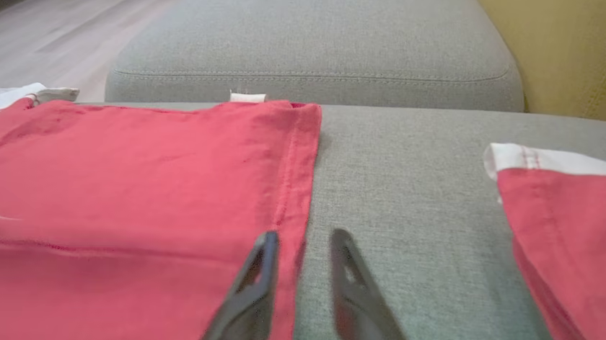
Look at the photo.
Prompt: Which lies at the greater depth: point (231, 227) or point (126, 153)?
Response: point (126, 153)

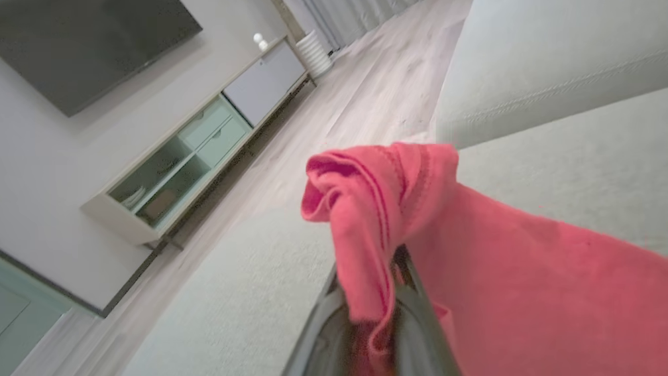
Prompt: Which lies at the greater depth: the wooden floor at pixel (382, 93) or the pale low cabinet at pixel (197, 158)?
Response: the pale low cabinet

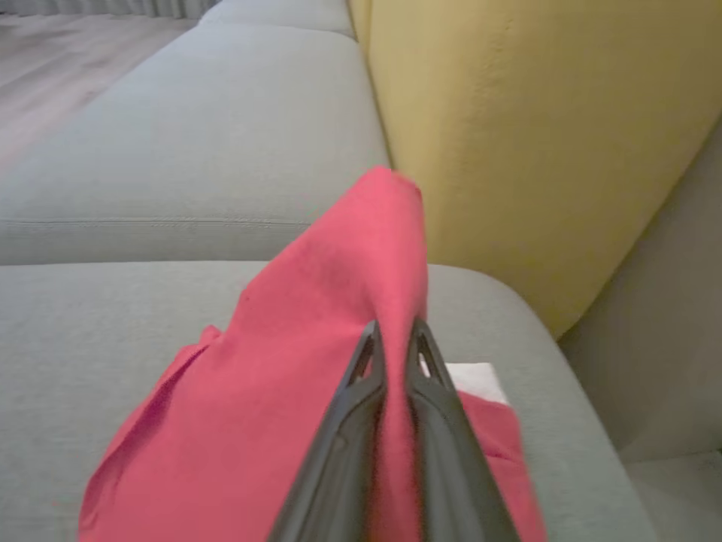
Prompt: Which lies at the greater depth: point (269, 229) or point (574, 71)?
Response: point (269, 229)

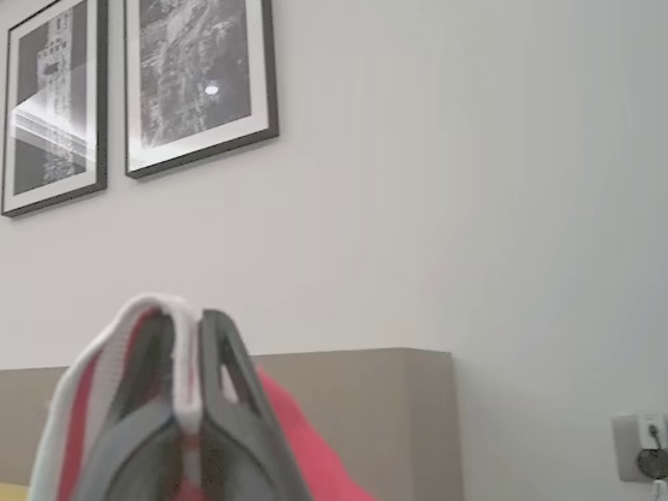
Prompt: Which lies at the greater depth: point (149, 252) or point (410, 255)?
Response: point (149, 252)

